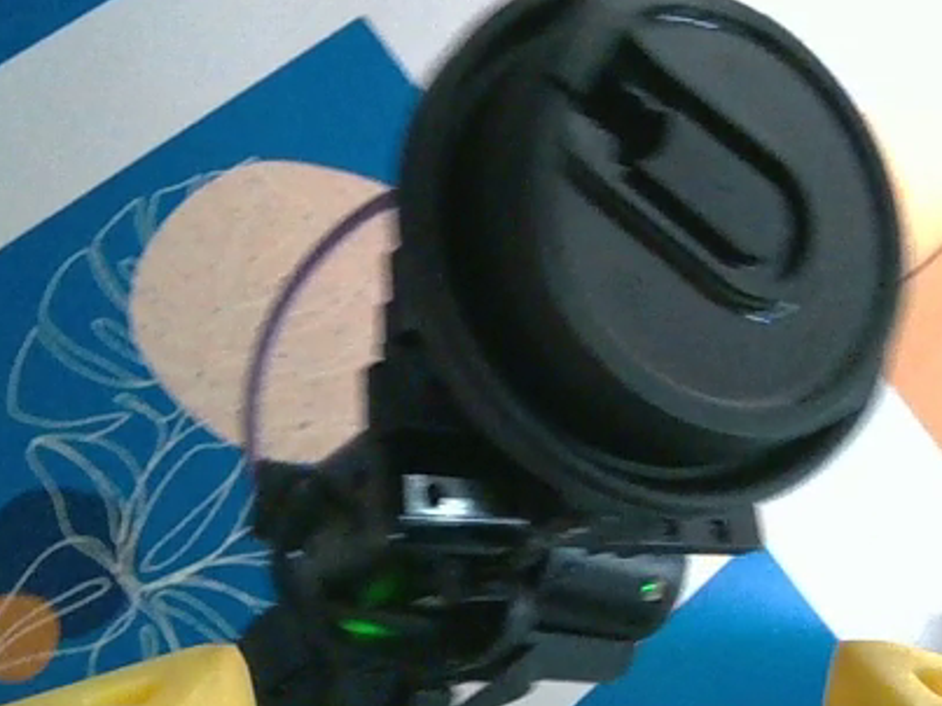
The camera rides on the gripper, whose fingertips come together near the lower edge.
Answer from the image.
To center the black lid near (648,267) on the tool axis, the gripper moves 15 millimeters to the right and 28 millimeters up.
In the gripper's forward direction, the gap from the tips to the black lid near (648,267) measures 48 millimeters.
